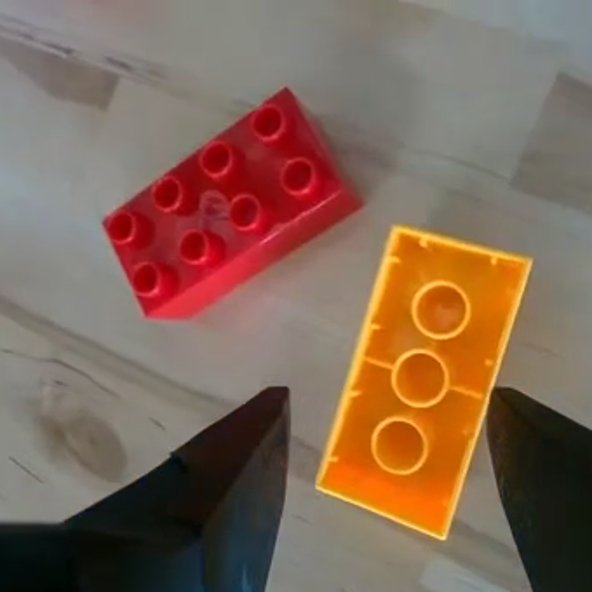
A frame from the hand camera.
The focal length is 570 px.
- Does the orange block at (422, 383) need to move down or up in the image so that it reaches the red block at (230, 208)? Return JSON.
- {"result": "up"}
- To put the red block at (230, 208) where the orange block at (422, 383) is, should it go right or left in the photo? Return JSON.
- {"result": "right"}
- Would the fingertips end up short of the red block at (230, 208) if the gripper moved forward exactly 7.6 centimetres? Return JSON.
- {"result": false}
